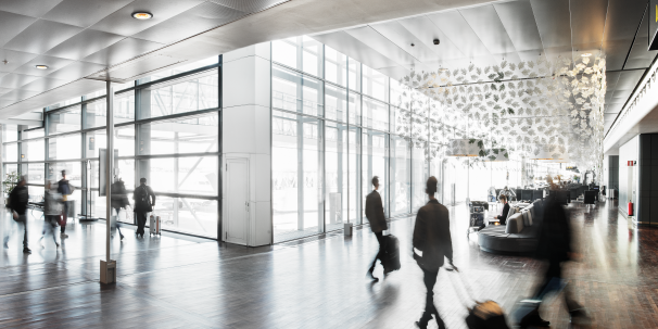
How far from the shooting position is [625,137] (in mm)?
17404

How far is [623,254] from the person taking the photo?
9783 mm

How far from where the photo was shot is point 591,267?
27.1ft

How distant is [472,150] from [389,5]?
418 inches

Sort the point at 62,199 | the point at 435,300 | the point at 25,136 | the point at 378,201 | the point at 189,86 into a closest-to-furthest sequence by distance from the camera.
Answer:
the point at 435,300 → the point at 378,201 → the point at 62,199 → the point at 189,86 → the point at 25,136

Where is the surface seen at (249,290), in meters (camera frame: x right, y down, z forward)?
(-1.20, 1.87, 6.10)

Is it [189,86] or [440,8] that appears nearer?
[440,8]

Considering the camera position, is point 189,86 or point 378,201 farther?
point 189,86

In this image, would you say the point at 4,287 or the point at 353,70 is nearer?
the point at 4,287

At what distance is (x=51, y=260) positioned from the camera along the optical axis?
25.6 ft

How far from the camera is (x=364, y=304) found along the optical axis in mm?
5550

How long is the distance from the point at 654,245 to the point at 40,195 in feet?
76.9

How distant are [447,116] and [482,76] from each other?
1.43m

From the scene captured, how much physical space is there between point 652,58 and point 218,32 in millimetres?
10281

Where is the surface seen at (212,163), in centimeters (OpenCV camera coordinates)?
(-306, -3, 1069)

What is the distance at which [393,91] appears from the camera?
16.3 metres

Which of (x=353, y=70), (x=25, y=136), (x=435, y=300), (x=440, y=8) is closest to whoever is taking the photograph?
(x=440, y=8)

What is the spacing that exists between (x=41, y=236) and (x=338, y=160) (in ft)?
27.4

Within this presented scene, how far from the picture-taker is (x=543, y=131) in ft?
34.6

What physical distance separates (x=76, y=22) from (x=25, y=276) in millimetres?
4277

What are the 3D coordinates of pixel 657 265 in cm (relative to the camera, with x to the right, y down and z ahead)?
(643, 199, 861)

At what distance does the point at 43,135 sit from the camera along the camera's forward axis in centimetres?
1879

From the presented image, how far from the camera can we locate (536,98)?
10.5 m
